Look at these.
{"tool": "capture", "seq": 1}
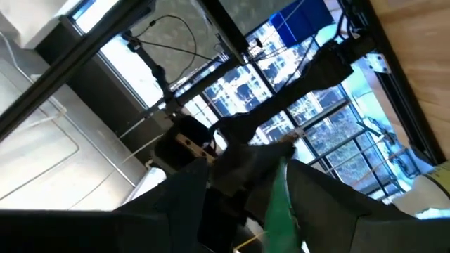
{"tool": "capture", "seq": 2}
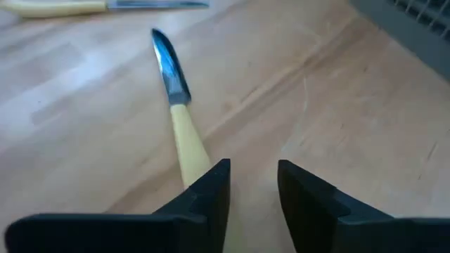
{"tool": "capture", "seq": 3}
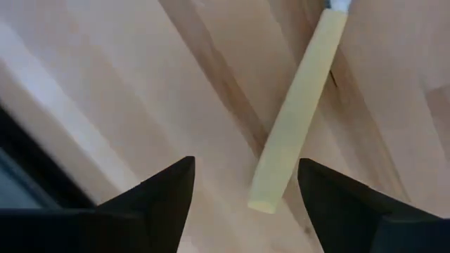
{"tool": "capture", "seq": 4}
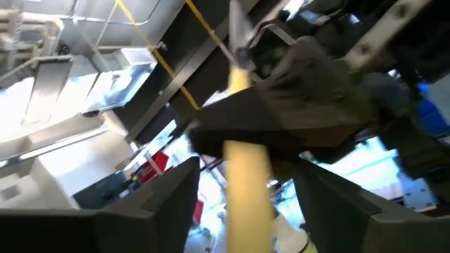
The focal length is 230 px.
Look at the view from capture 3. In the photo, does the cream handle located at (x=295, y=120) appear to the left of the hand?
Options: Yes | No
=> No
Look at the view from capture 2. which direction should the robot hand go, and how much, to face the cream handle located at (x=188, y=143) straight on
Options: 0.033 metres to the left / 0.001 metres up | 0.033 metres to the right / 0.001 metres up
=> 0.033 metres to the left / 0.001 metres up
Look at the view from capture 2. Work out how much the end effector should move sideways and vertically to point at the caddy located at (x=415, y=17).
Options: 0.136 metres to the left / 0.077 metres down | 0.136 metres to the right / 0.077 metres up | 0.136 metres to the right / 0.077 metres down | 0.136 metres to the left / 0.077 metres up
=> 0.136 metres to the right / 0.077 metres up
